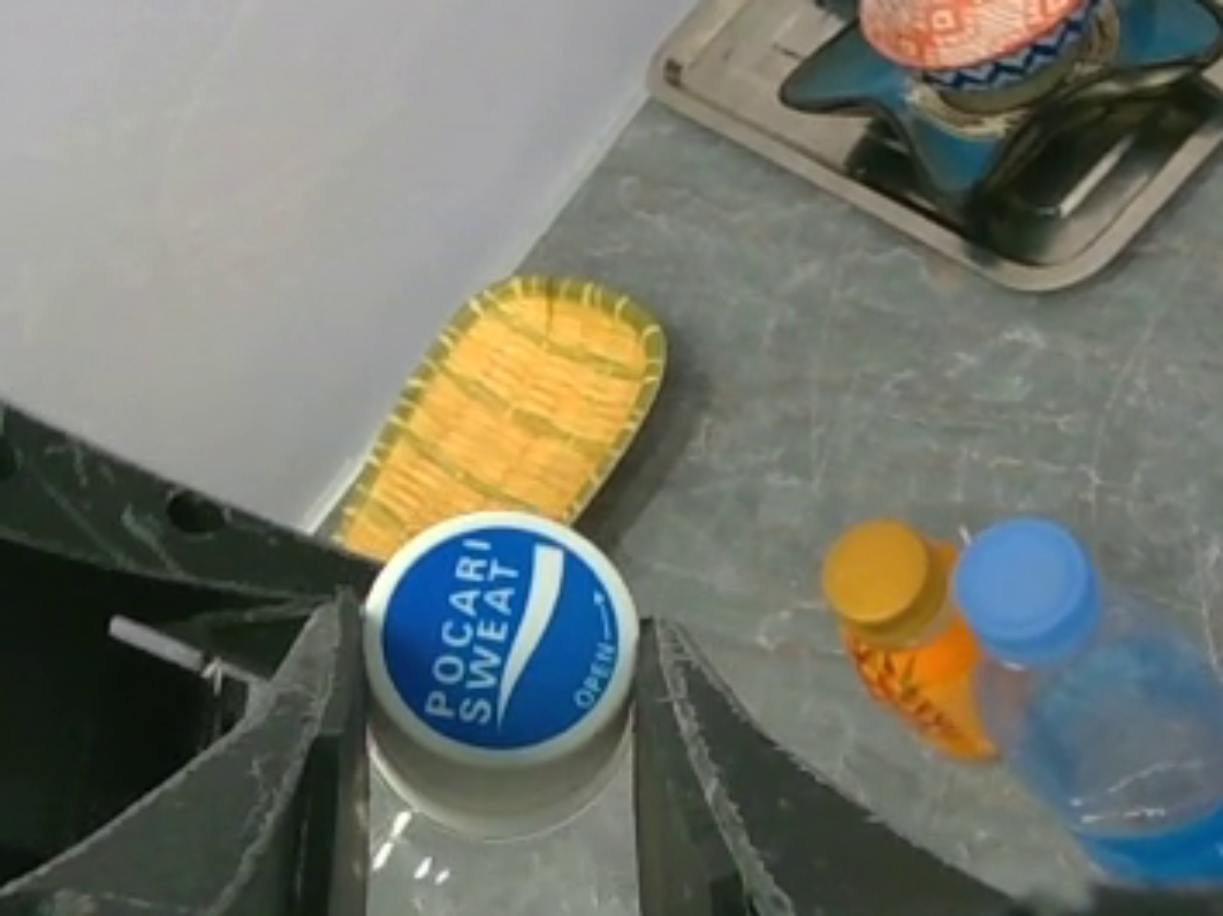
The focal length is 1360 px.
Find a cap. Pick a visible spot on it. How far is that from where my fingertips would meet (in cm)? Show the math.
Where the fingertips would meet: pixel (515, 648), depth ≈ 14.9 cm
Cap: pixel (1027, 585), depth ≈ 32.0 cm
Forward = object depth - fingertip depth = 32.0 - 14.9 = 17.1 cm
Right of the fingertips ≈ 11.9 cm
Down from the fingertips ≈ 0.9 cm
Straight-line distance = sqrt(forward^2 + right^2 + down^2) = sqrt(17.1^2 + 11.9^2 + 0.9^2) = 20.9 cm
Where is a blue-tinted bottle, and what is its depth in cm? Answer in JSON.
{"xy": [1103, 699], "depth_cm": 34.3}
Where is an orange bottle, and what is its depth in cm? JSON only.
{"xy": [910, 648], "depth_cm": 46.8}
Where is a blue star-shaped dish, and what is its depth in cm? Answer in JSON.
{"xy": [1165, 39], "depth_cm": 60.8}
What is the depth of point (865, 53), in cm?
69.2
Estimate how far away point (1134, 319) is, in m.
0.585
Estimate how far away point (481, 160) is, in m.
0.871
